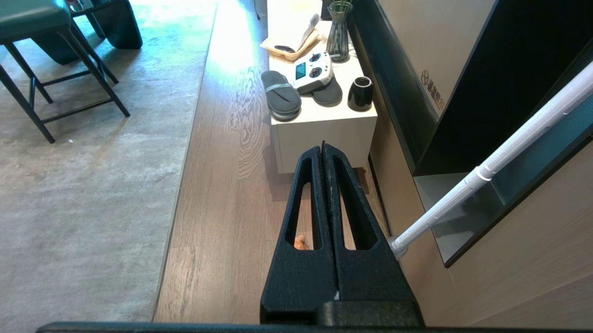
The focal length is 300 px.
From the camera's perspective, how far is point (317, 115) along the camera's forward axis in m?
1.081

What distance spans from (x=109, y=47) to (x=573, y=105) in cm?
263.0

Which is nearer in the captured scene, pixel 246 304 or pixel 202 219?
pixel 246 304

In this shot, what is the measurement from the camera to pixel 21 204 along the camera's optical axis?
1367 millimetres

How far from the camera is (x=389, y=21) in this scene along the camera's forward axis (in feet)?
3.362

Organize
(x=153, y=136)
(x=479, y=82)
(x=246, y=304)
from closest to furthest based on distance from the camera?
1. (x=479, y=82)
2. (x=246, y=304)
3. (x=153, y=136)

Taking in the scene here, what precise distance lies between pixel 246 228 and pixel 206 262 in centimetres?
20.8

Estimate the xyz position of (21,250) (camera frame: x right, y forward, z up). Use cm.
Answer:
(-112.9, 122.4, -36.3)

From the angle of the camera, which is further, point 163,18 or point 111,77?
point 163,18

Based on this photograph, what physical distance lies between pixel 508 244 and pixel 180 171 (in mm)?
1323

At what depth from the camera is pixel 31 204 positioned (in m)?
1.365

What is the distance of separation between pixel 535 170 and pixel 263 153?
1.092 metres

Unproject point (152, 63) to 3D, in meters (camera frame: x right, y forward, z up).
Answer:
(-0.968, 2.049, 0.701)

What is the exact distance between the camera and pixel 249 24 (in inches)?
92.36

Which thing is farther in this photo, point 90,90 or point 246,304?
point 90,90

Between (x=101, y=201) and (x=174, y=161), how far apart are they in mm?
370

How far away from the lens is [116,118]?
171.7 cm

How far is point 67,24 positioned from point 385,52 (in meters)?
1.358

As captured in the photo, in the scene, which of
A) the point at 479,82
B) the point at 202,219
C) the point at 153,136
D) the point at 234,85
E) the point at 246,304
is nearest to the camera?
the point at 479,82

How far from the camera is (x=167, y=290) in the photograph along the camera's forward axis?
1107mm

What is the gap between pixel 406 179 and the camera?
0.990 meters

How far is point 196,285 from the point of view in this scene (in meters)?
1.115

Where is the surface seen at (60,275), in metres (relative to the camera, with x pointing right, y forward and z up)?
(-0.910, 1.153, -0.442)
